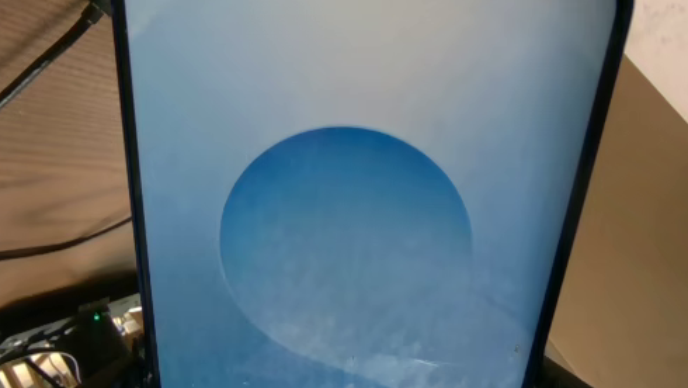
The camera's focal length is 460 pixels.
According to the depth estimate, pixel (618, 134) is 812 millimeters from the camera.
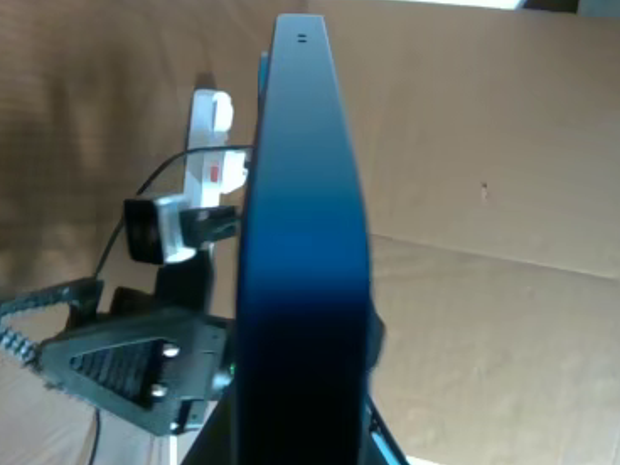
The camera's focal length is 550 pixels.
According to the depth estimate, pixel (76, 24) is 369 millimeters from the camera.
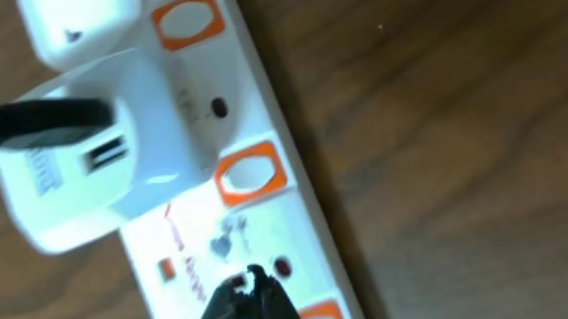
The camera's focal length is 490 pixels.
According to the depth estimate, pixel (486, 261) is 165 millimeters from the camera.
